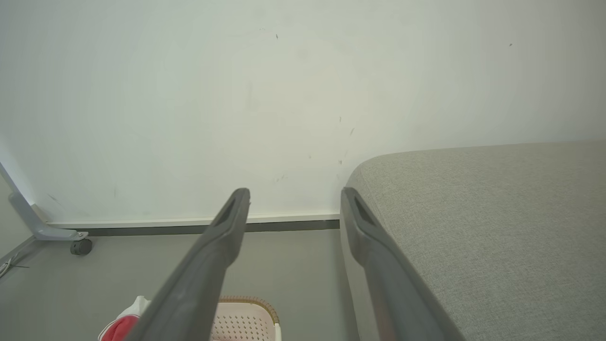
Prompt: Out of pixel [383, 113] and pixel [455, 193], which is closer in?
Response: Pixel [455, 193].

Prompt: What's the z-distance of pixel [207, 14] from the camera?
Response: 51.1 cm.

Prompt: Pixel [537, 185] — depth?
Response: 32.6 cm.

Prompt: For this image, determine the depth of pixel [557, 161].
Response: 37.6 cm.

